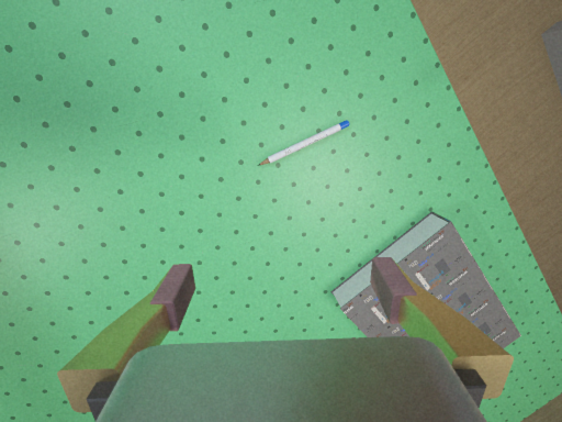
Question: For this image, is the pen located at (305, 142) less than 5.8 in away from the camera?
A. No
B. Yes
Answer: A

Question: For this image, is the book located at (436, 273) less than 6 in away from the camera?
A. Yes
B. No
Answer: B

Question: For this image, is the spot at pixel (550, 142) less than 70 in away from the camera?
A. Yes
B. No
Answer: A

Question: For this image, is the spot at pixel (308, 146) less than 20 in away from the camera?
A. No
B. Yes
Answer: B

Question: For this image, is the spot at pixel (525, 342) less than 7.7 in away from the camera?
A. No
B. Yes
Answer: A

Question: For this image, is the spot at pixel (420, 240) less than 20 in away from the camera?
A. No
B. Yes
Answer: B

